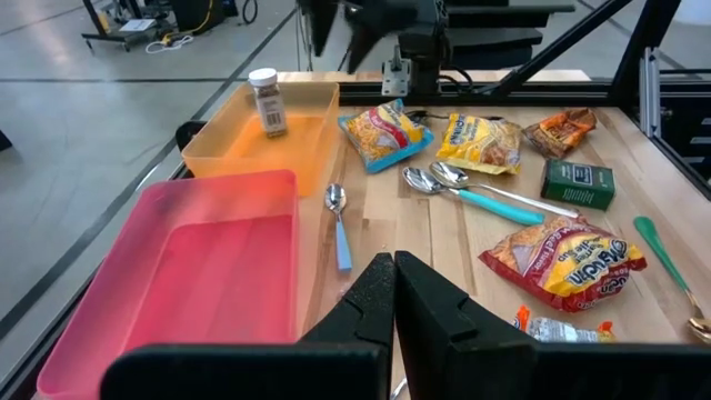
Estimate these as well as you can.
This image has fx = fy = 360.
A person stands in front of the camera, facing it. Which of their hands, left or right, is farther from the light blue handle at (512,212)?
Right.
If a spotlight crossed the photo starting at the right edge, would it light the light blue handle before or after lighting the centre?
Before.
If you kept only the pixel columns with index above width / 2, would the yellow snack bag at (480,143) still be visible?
Yes.
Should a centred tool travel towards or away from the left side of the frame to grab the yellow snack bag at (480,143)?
Away from.
